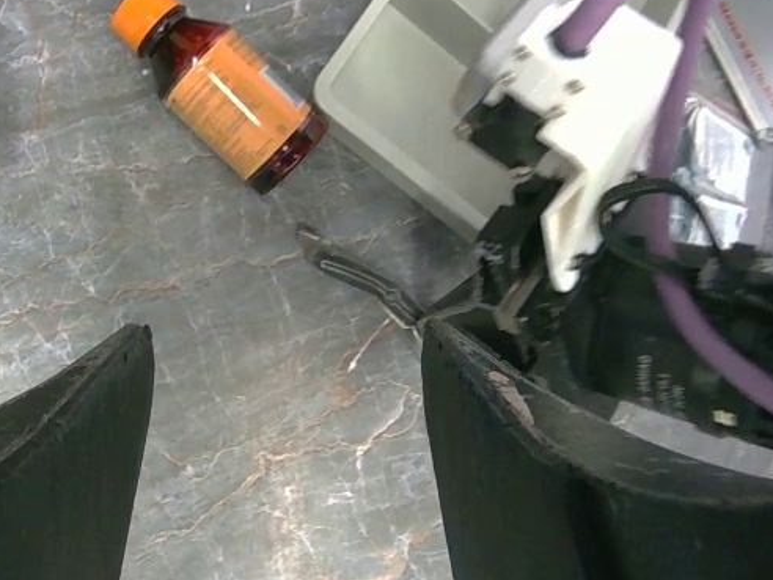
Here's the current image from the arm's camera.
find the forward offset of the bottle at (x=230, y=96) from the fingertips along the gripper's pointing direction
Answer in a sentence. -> In the pointing direction, the distance still to close between the jaws and the bottle at (x=230, y=96) is 147mm.
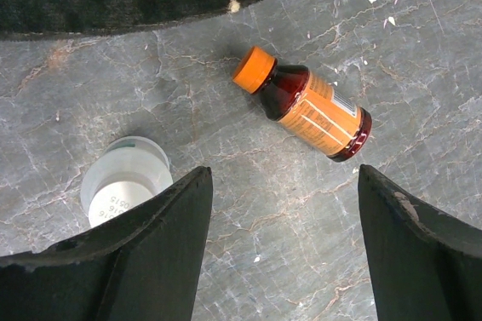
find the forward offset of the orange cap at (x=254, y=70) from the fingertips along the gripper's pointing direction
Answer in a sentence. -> In the pointing direction, the distance still to close between the jaws and the orange cap at (x=254, y=70) is 98mm.
